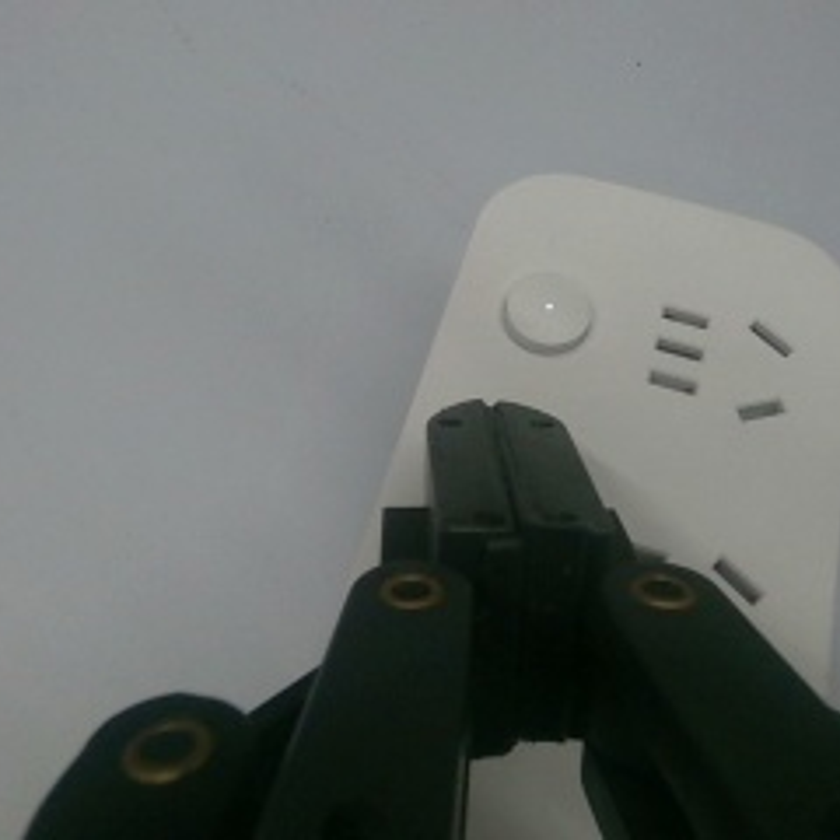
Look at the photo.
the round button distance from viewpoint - 13 cm
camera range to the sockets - 12 cm
